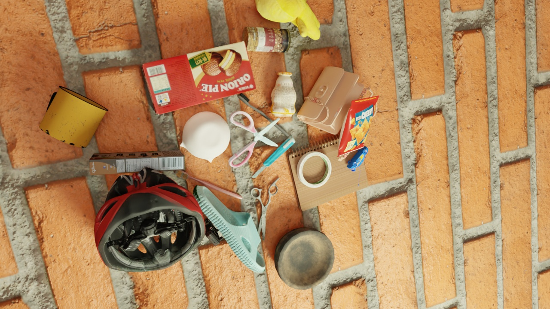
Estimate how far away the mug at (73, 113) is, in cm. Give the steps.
Endpoints: (47, 107), (96, 130)
Actual size ≈ 11.1 cm
Size in pixels = sqrt((96 - 47)^2 + (130 - 107)^2) = 54 px
Focal length ≈ 390 px
Distance from the camera = focal length * actual size / size in pixels = 390 * 11.1 / 54 = 80.2 cm
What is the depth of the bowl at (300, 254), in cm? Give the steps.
Endpoints: (304, 227), (304, 289)
Actual size ≈ 16.5 cm
Size in pixels = 289 - 227 = 62 px
Distance from the camera = focal length * actual size / size in pixels = 390 * 16.5 / 62 = 103.8 cm
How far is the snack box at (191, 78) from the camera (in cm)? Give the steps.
Endpoints: (148, 90), (250, 63)
Actual size ≈ 24.0 cm
Size in pixels = sqrt((250 - 148)^2 + (90 - 63)^2) = 106 px
Distance from the camera = focal length * actual size / size in pixels = 390 * 24.0 / 106 = 88.3 cm
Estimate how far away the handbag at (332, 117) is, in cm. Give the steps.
Endpoints: (311, 89), (365, 140)
Actual size ≈ 19.5 cm
Size in pixels = sqrt((365 - 311)^2 + (140 - 89)^2) = 74 px
Distance from the camera = focal length * actual size / size in pixels = 390 * 19.5 / 74 = 102.8 cm
